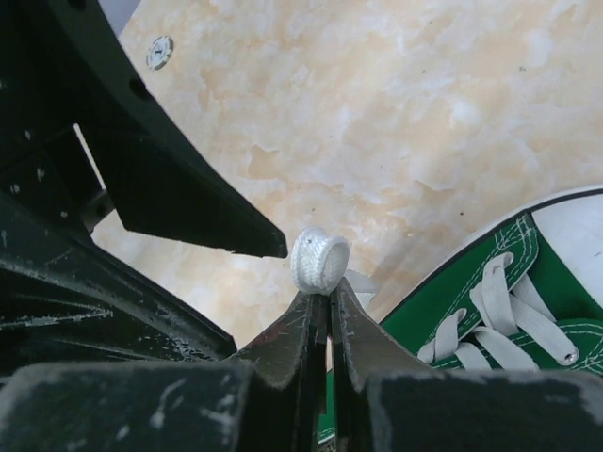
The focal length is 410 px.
### If this photo were flipped vertically, would the shoe appear on the right or left side of the gripper?
Right.

### Relative to the shoe, does the gripper go away from or toward it when sliding slightly left in the camera's view?
Away from.

